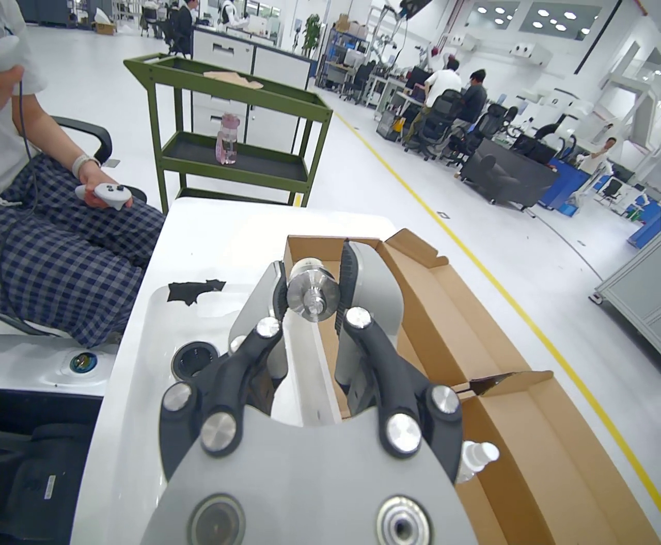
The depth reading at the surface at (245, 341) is 8 cm.
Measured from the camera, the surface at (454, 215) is 239 cm away.
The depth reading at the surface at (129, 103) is 236 cm.
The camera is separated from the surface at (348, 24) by 475 cm.
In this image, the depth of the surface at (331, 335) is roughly 41 cm.
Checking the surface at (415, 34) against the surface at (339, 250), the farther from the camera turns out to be the surface at (415, 34).
